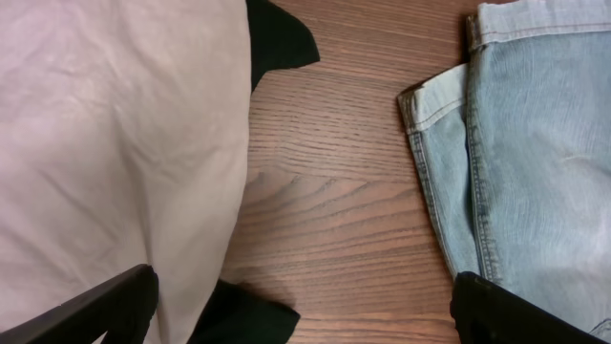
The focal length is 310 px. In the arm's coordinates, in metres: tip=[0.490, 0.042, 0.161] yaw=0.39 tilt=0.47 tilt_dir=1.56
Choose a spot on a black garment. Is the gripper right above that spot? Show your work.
Black garment: at (283, 44)
Spot straight below the gripper: (266, 208)
Offset right in the picture ~ 0.013 m
Offset up in the picture ~ 0.133 m
Picture right, in the arm's axes = (cos(yaw), sin(yaw)) = (cos(0.39), sin(0.39)) = (0.925, 0.380)
Picture up, in the arm's axes = (-sin(yaw), cos(yaw)) = (-0.380, 0.925)
Move = offset right * picture right + offset up * picture up = 0.013 * (0.925, 0.380) + 0.133 * (-0.380, 0.925) = (-0.039, 0.128) m
Target = tip + move = (0.490, 0.042) + (-0.039, 0.128) = (0.451, 0.170) m
Length of the move = sqrt((-0.039)**2 + 0.128**2) = 0.134 m
Lined up (within 0.02 m)? 0.134 >= 0.02, so no
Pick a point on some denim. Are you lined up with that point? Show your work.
Denim: at (522, 221)
Spot straight below the gripper: (266, 208)
Offset right in the picture ~ 0.256 m
Offset up in the picture ~ -0.017 m
Picture right, in the arm's axes = (cos(yaw), sin(yaw)) = (cos(0.39), sin(0.39)) = (0.925, 0.380)
Picture up, in the arm's axes = (-sin(yaw), cos(yaw)) = (-0.380, 0.925)
Move = offset right * picture right + offset up * picture up = 0.256 * (0.925, 0.380) + (-0.017) * (-0.380, 0.925) = (0.243, 0.082) m
Target = tip + move = (0.490, 0.042) + (0.243, 0.082) = (0.733, 0.124) m
Length of the move = sqrt(0.243**2 + 0.082**2) = 0.256 m
Lined up (within 0.02 m)? 0.256 >= 0.02, so no
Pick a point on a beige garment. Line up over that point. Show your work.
Beige garment: at (126, 70)
Spot straight below the gripper: (266, 208)
Offset right in the picture ~ -0.093 m
Offset up in the picture ~ 0.098 m
Picture right, in the arm's axes = (cos(yaw), sin(yaw)) = (cos(0.39), sin(0.39)) = (0.925, 0.380)
Picture up, in the arm's axes = (-sin(yaw), cos(yaw)) = (-0.380, 0.925)
Move = offset right * picture right + offset up * picture up = -0.093 * (0.925, 0.380) + 0.098 * (-0.380, 0.925) = (-0.123, 0.055) m
Target = tip + move = (0.490, 0.042) + (-0.123, 0.055) = (0.367, 0.097) m
Length of the move = sqrt((-0.123)**2 + 0.055**2) = 0.135 m
Already lined up (within 0.02 m)? 0.135 >= 0.02, so no
